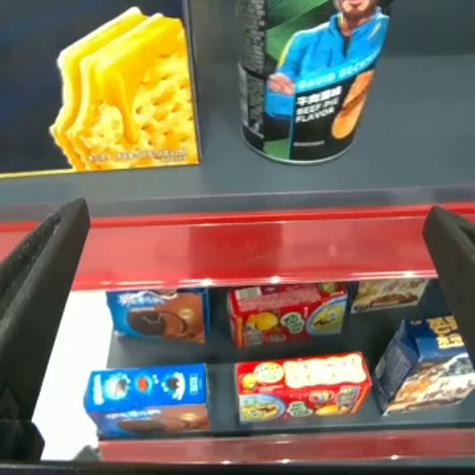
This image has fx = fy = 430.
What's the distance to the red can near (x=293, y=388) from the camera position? Around 516 millimetres.
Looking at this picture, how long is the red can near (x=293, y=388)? Around 159 millimetres long.
